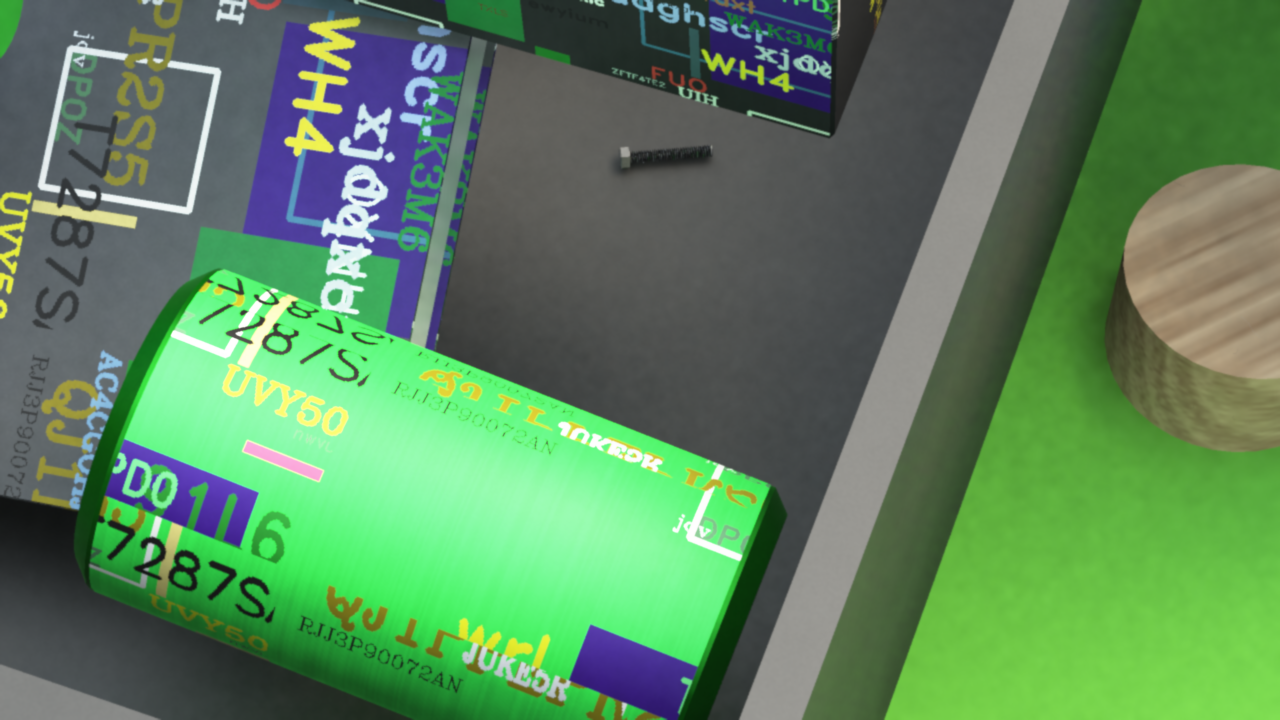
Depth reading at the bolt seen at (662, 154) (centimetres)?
79.9cm.

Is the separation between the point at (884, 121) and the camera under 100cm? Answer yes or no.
Yes.

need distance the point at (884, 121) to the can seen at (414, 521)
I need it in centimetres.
22.2cm.

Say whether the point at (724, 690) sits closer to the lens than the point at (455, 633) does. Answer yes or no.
No.

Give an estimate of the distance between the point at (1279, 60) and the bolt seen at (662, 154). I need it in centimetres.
15.0cm.

